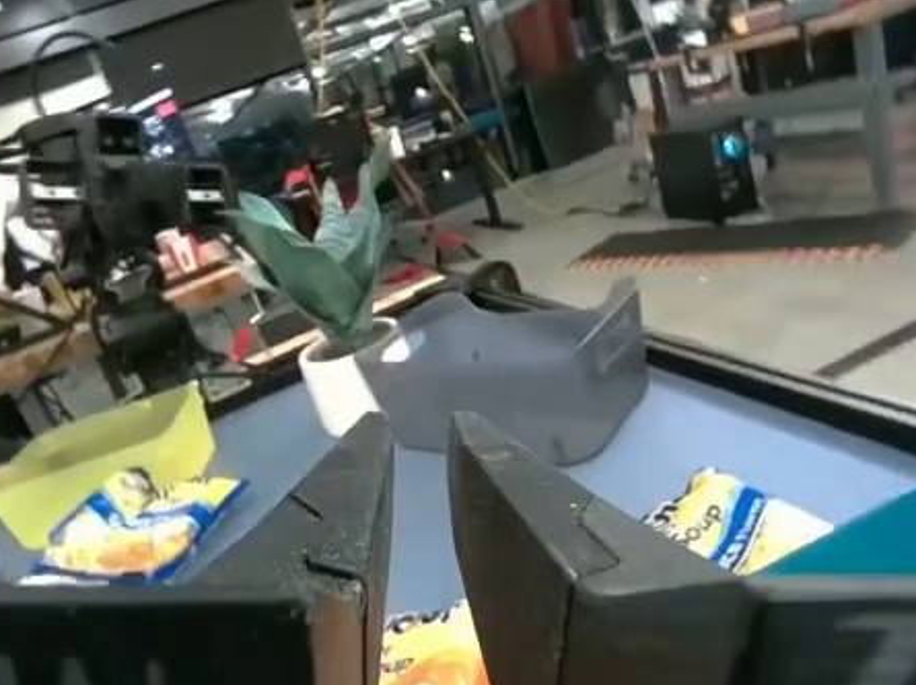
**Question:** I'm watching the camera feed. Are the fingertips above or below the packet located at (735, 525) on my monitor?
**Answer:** Above

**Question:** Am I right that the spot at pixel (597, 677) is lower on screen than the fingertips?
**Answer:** Yes

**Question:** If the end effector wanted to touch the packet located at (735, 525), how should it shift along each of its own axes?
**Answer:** 14.6 centimeters to the right; 12.1 centimeters down; 14.4 centimeters forward

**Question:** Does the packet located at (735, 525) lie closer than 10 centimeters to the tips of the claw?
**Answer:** No

